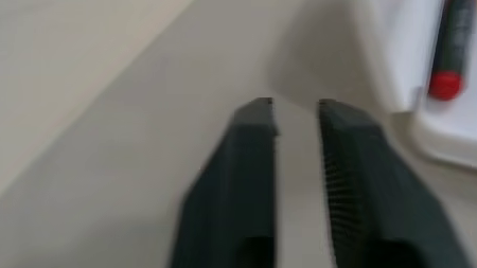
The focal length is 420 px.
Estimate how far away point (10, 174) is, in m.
0.213
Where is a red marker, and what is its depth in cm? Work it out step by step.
Location: (445, 85)
Edges: (439, 34), (470, 39)
Span in the image = √((470 − 439)² + (39 − 34)²) = 31 px
Physical span ≈ 1.7 cm
Distance from the camera = focal length × physical span / span in the image = 420 × 1.7 / 31 = 23.0 cm
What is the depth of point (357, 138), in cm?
7.4
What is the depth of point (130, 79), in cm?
26.0
